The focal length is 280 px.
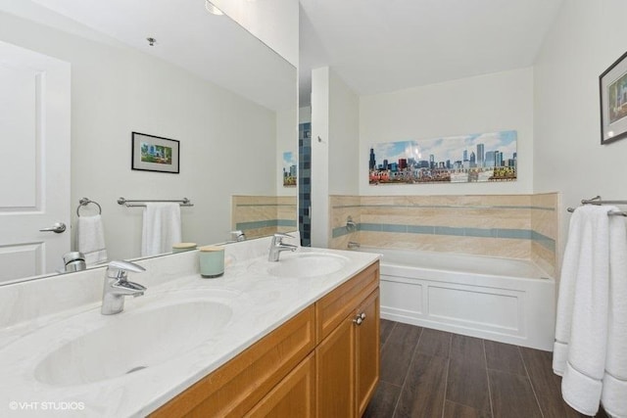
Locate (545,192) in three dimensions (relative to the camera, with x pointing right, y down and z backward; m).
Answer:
(1.94, -0.14, -2.34)

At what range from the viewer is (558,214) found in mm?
2010

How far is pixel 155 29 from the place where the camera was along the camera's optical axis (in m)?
1.06

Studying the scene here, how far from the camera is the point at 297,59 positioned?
6.60ft

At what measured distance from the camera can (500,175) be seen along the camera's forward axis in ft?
9.46

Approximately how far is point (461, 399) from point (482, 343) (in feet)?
2.70

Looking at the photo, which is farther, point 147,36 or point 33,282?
point 147,36

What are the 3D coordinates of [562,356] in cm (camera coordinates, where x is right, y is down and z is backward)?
(114, 68, -128)

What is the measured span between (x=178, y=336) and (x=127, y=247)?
1.27ft

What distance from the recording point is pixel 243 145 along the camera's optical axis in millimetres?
1544

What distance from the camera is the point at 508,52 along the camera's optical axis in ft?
8.28

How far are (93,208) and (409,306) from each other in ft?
8.34

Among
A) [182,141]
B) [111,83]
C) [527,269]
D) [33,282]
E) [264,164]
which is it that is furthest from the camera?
[527,269]

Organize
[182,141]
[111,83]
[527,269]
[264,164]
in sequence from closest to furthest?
[111,83]
[182,141]
[264,164]
[527,269]

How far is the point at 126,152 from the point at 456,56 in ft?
9.32

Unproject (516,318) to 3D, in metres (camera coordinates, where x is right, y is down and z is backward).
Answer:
(1.63, 0.88, -2.24)

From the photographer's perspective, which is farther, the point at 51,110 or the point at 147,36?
the point at 147,36

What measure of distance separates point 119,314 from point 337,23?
230 centimetres

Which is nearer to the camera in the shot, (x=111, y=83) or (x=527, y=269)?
(x=111, y=83)

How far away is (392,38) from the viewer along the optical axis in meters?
2.33

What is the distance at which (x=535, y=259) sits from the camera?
270 cm

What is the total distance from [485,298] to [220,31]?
268 cm

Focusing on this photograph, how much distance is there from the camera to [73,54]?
33.0 inches
